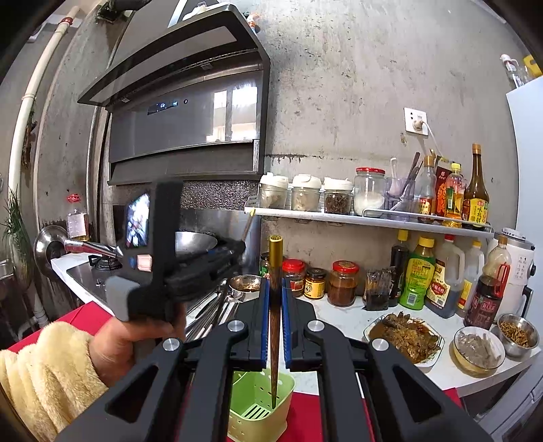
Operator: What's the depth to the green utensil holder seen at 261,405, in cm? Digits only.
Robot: 25.2
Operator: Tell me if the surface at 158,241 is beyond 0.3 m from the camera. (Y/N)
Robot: N.
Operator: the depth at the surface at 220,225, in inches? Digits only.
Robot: 30.0
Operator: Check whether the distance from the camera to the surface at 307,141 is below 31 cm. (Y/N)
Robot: N.
